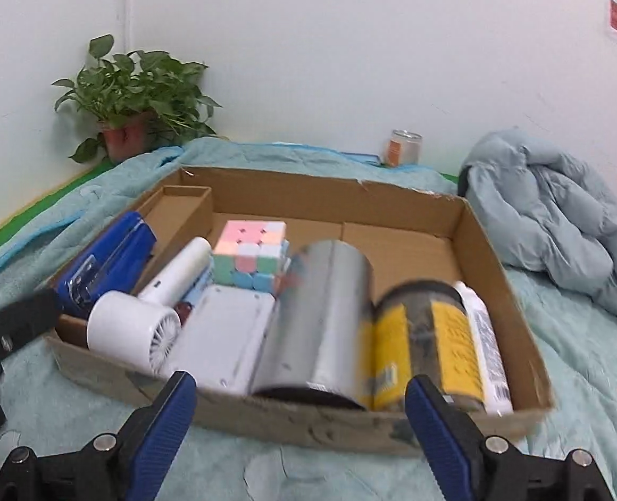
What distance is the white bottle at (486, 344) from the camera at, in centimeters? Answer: 25.2 centimeters
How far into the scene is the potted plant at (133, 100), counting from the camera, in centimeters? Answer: 64.1 centimeters
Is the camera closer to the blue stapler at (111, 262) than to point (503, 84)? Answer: Yep
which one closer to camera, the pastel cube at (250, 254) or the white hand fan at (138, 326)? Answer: The white hand fan
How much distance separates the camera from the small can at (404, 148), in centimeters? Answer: 81.6 centimeters
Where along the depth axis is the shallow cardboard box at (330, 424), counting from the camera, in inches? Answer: 7.5 inches
